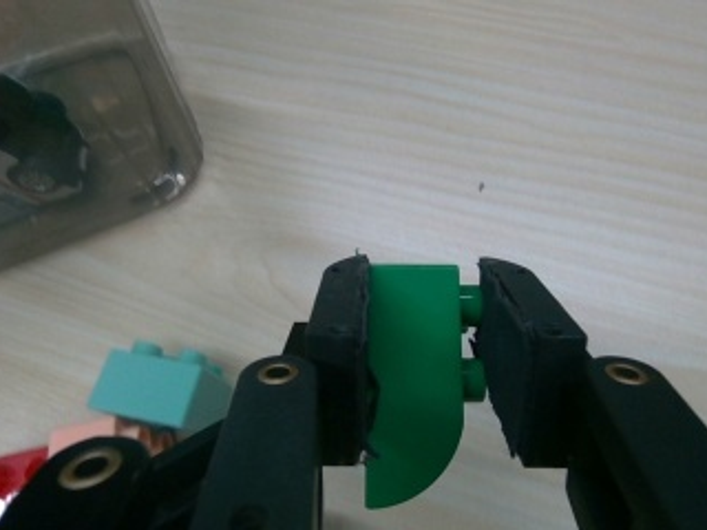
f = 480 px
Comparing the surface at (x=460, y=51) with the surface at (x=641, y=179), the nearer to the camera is the surface at (x=641, y=179).
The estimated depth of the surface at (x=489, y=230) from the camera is 0.198 metres.
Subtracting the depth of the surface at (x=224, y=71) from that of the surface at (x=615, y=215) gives -0.057 metres.
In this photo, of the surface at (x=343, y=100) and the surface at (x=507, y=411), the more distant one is the surface at (x=343, y=100).
